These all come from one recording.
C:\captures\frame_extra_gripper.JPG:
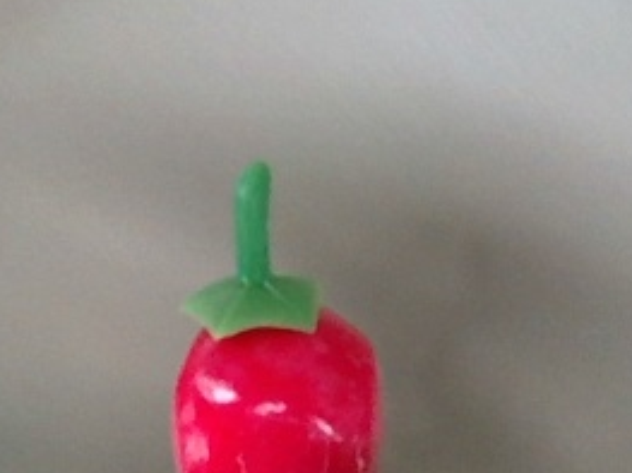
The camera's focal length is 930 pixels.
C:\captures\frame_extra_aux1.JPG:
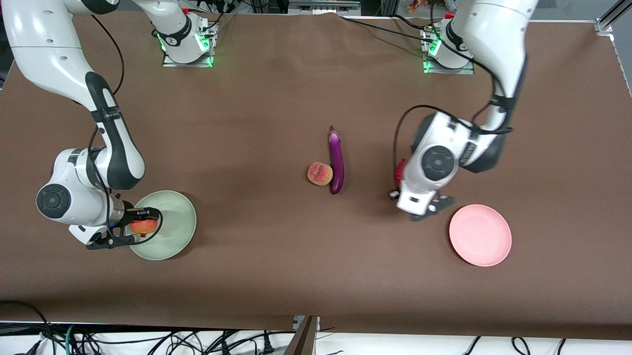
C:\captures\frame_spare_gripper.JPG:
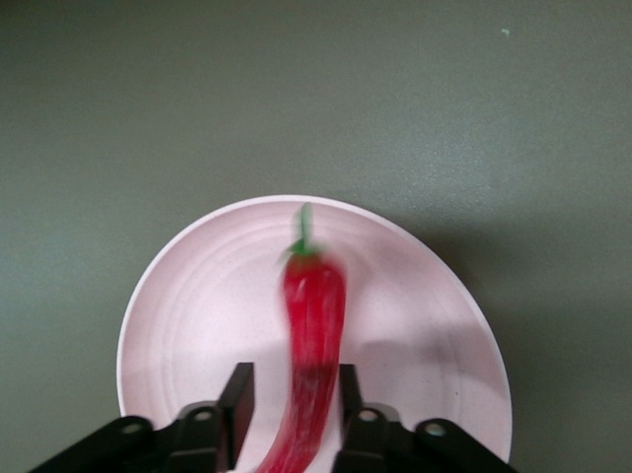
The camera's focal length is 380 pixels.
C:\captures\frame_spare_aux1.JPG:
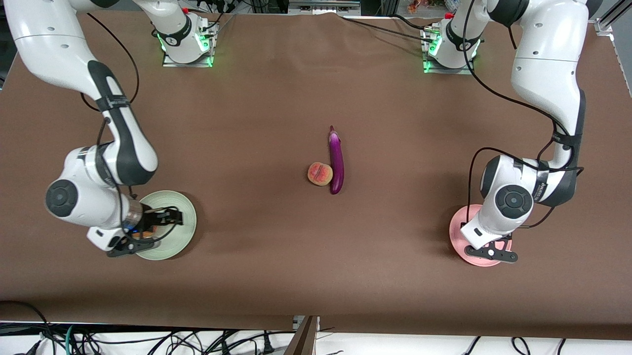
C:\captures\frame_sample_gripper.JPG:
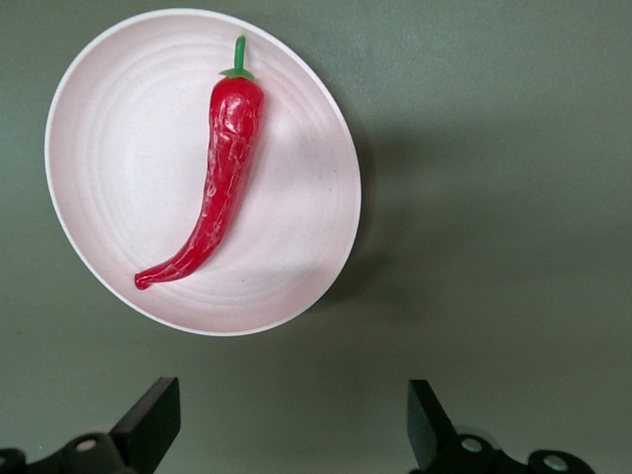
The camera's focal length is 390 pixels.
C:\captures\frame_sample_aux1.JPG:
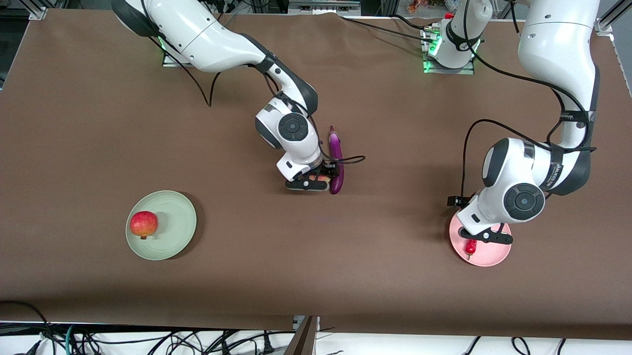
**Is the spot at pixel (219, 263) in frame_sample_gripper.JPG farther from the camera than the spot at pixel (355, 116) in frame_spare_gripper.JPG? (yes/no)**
Yes.

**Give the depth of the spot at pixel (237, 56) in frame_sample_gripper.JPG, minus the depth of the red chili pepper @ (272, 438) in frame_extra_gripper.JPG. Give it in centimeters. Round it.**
9

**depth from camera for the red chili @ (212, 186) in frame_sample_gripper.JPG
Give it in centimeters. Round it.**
23

